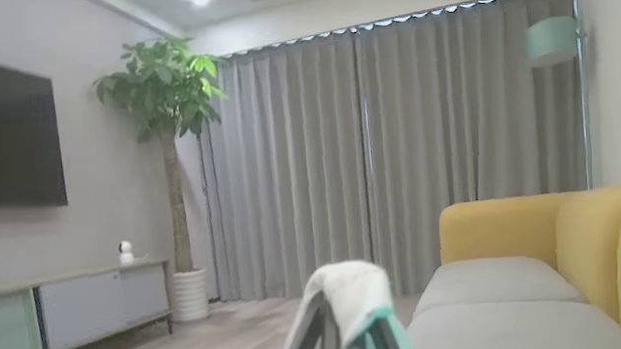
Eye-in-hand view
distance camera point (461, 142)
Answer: The depth of point (461, 142) is 11.8 feet.
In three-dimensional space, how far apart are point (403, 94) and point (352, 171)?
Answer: Point (403, 94) and point (352, 171) are 2.3 feet apart.
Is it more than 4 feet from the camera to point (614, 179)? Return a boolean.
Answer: True
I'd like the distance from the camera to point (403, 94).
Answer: The distance from the camera to point (403, 94) is 12.3 feet.
